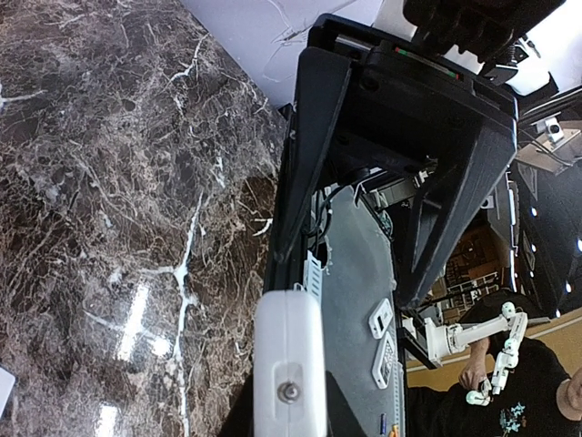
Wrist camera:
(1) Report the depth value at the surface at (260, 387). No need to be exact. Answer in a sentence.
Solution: The surface at (260, 387) sits about 6 cm away.
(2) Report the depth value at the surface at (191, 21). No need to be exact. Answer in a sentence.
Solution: The surface at (191, 21) sits about 44 cm away.
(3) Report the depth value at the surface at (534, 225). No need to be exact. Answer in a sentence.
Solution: The surface at (534, 225) sits about 423 cm away.
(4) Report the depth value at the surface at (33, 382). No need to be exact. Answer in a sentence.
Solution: The surface at (33, 382) sits about 13 cm away.
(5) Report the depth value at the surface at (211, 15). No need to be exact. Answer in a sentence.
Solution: The surface at (211, 15) sits about 48 cm away.
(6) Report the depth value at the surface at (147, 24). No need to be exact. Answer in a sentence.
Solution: The surface at (147, 24) sits about 34 cm away.
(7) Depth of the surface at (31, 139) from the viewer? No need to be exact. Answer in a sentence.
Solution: I'd say 18 cm.
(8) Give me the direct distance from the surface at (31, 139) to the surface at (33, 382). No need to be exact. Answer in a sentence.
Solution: It comes to 17 cm.
